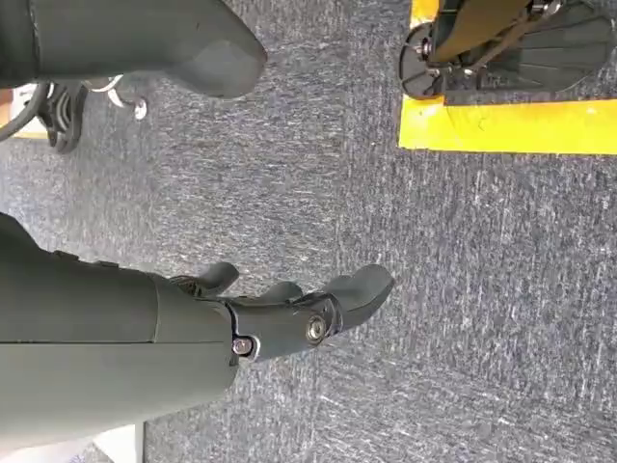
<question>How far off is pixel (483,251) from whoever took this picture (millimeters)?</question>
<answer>584 mm</answer>
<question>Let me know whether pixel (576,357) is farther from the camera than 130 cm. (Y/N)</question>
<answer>N</answer>
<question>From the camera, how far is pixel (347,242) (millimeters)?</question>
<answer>703 mm</answer>
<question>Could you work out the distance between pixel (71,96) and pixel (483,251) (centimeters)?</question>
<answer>113.6 cm</answer>
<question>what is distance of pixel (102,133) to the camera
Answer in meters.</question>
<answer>1.085 m</answer>
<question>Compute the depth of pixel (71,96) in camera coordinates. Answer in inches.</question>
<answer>44.6 in</answer>
